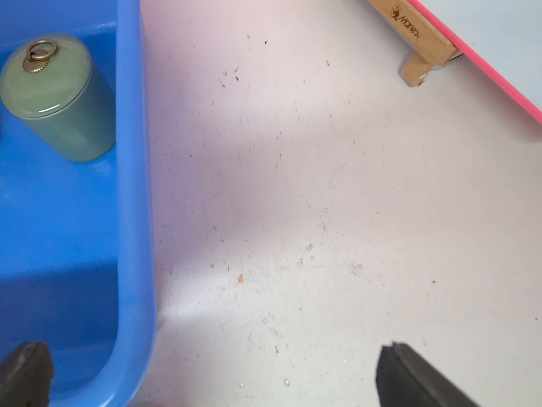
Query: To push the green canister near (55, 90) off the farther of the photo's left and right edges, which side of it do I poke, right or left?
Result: Left
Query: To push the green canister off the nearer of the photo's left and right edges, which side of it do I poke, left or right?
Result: Right
